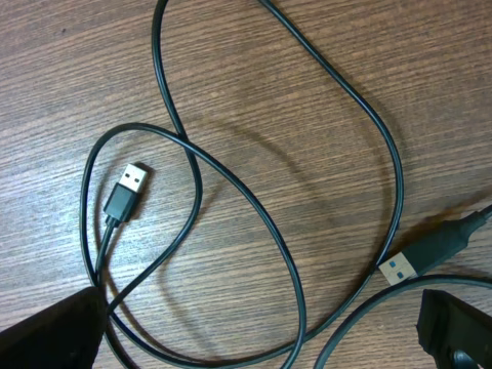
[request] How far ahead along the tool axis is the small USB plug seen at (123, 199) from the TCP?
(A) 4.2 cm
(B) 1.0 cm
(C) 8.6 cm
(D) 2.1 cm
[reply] (C) 8.6 cm
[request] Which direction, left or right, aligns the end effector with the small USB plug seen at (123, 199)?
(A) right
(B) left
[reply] (B) left
